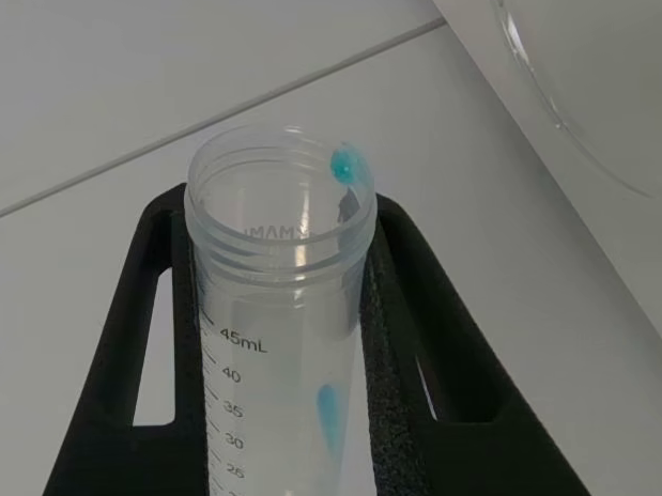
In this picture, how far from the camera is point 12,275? 37.6 centimetres
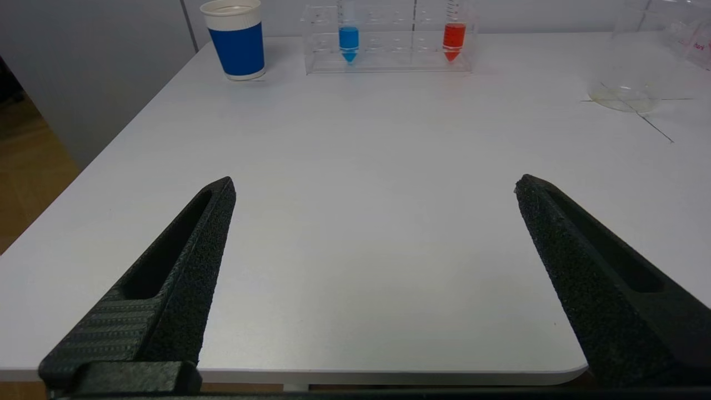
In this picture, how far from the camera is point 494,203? 30.4 centimetres
